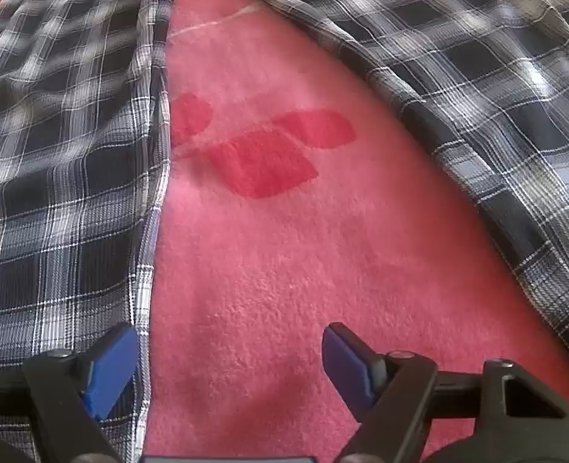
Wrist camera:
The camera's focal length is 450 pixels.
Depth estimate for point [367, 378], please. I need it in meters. 0.098
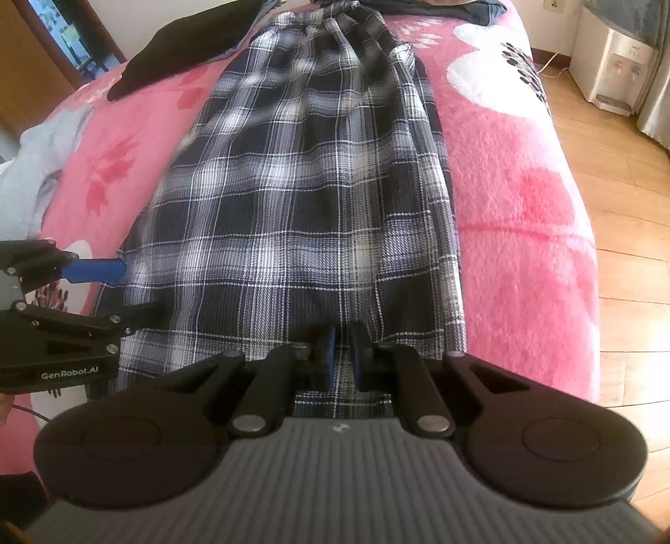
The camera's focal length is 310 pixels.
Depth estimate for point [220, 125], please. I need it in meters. 0.242
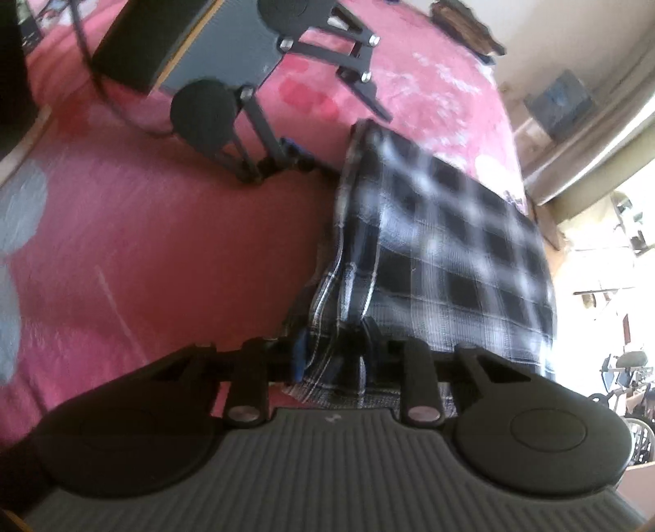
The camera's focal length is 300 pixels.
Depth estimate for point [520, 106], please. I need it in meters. 1.454
